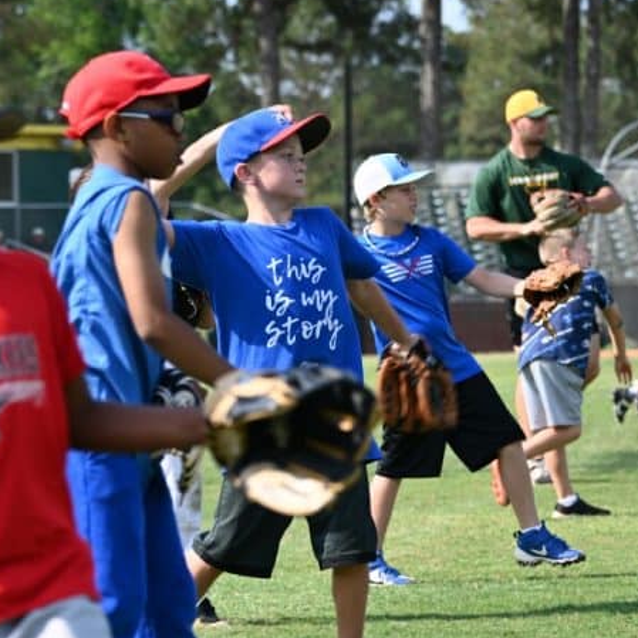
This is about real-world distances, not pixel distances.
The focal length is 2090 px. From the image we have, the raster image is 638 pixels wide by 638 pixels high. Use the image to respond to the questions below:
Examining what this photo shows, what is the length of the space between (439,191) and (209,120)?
3040 cm

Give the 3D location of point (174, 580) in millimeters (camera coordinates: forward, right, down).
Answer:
(5227, -363, 655)

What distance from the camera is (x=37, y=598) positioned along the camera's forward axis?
373 cm

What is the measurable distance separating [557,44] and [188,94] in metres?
46.3

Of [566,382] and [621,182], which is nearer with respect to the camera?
[566,382]

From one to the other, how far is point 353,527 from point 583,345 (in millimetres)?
5383

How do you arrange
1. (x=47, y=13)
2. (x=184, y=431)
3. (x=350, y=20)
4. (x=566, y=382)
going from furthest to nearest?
(x=47, y=13), (x=350, y=20), (x=566, y=382), (x=184, y=431)

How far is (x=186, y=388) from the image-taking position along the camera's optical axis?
18.6 feet

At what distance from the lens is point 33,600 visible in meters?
3.73

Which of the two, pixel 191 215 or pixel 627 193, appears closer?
pixel 627 193

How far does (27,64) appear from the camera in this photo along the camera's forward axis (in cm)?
6102

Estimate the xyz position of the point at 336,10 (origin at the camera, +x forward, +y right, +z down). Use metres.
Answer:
(46.27, 0.38, -6.83)

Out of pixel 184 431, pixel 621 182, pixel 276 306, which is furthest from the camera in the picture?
pixel 621 182

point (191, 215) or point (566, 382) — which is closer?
point (566, 382)

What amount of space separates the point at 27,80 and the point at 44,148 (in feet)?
63.0

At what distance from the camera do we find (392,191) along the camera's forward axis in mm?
9097

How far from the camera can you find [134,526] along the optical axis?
4.97 metres

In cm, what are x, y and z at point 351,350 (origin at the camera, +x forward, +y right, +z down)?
(673, 11, 10)

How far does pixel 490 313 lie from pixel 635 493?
72.9 feet

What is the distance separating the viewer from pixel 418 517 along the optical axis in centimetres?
1219

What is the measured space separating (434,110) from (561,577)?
116 feet

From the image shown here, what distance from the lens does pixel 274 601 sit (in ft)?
29.6

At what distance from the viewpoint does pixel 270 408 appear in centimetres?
386
